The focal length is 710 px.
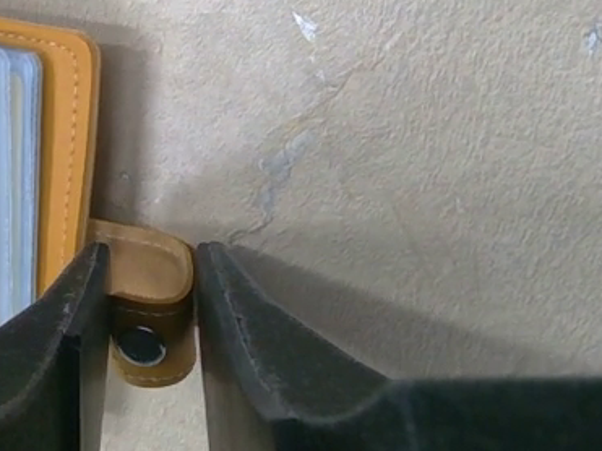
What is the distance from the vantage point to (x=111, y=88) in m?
0.15

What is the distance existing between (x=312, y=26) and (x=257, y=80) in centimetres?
1.5

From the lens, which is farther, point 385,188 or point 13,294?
point 13,294

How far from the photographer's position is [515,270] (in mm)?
134

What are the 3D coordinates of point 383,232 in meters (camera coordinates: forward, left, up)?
(0.139, -0.015, -0.001)

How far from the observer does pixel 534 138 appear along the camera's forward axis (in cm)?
12.5

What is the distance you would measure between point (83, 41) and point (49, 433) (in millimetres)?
89

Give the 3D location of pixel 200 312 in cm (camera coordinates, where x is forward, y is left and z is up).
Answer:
(14.1, 2.0, -1.7)

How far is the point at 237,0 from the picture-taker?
13.2 cm

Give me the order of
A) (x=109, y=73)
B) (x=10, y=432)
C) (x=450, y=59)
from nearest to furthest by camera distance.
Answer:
(x=10, y=432)
(x=450, y=59)
(x=109, y=73)

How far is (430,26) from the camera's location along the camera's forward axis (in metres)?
0.12

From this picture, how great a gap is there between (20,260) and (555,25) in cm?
11.6

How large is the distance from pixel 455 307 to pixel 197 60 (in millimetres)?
68

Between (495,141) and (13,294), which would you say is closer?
(495,141)

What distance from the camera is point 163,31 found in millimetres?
139

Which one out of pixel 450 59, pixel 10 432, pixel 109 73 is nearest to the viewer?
pixel 10 432

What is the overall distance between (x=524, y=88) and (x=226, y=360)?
6.6 centimetres

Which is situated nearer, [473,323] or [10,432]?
[10,432]

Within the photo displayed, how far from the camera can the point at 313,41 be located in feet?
0.43

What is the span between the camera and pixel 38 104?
13.9 cm

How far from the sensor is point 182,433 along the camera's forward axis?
0.564 ft

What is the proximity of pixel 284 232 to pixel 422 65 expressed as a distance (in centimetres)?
4.2

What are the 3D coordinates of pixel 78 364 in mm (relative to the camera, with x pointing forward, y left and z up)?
(91, 30, -19)
